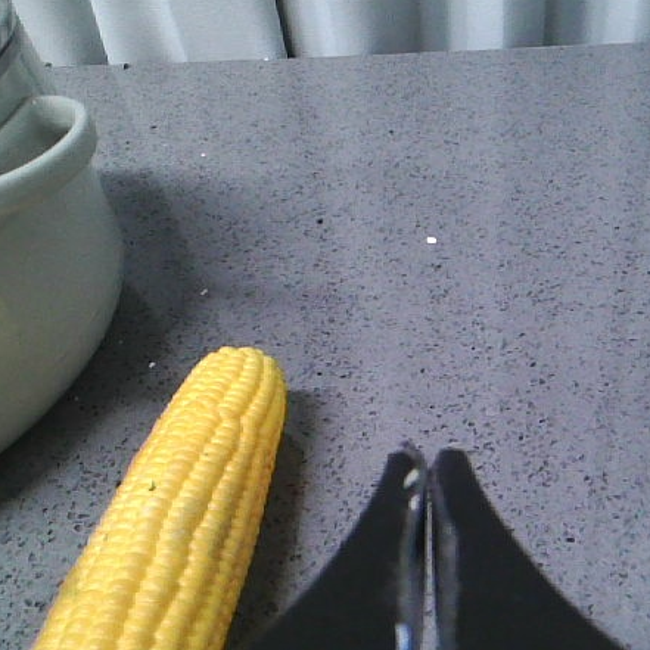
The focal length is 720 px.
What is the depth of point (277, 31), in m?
0.588
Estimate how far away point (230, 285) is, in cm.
37.1
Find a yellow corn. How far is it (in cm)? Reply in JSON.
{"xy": [146, 600], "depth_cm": 19.4}
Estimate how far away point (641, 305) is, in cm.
34.0
